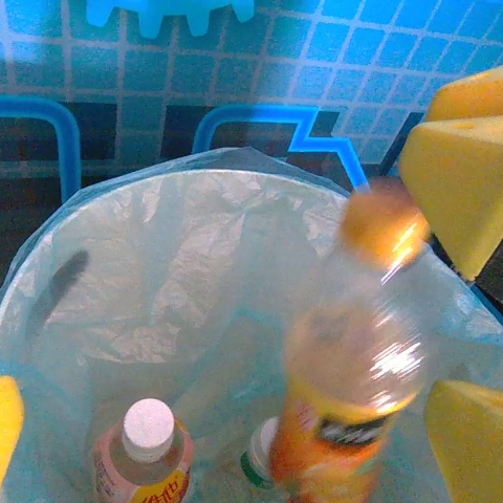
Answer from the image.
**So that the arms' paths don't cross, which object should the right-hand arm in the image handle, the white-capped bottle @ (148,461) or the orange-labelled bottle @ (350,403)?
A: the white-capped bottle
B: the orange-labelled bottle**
B

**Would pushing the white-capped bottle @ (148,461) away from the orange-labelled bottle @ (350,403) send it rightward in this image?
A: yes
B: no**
B

